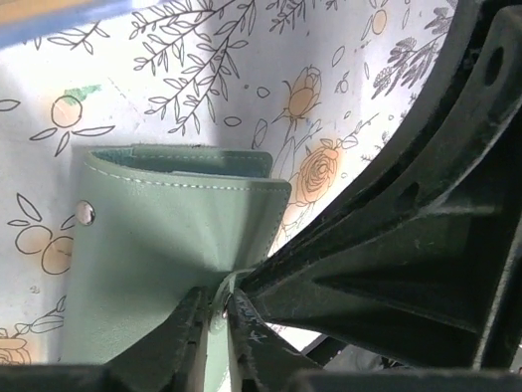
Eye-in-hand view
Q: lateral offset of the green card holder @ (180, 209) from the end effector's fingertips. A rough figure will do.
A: left by 10 mm
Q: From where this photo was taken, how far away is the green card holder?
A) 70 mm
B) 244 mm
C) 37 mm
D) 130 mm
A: D
